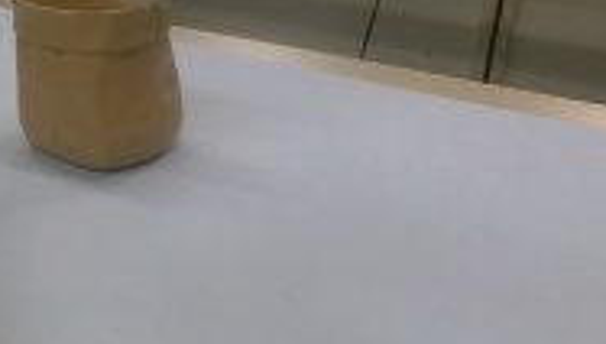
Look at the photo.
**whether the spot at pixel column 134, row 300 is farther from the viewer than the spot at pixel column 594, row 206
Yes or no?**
No

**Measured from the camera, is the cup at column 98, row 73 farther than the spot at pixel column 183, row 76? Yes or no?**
No

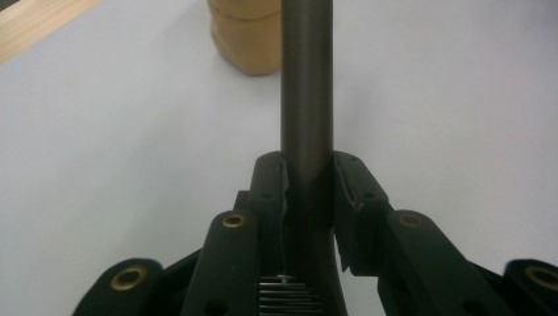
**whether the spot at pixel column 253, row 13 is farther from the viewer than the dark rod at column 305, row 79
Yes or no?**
Yes

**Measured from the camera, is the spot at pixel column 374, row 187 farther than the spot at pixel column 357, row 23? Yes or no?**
No

